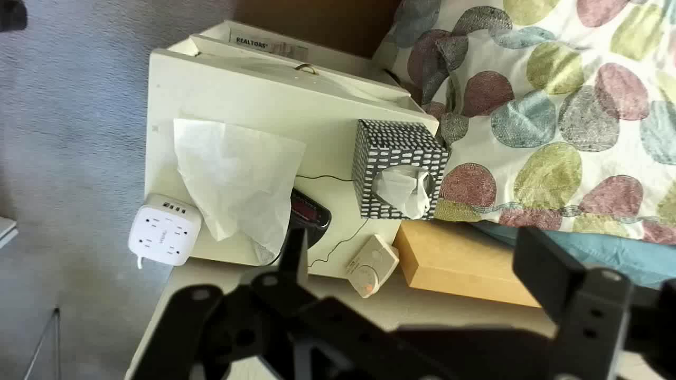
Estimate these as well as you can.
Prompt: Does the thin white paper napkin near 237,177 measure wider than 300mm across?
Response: no

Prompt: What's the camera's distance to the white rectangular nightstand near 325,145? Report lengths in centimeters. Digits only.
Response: 64.9

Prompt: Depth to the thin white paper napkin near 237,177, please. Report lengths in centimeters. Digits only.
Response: 65.1

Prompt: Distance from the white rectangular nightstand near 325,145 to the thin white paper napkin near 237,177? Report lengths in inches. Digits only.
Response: 6.2

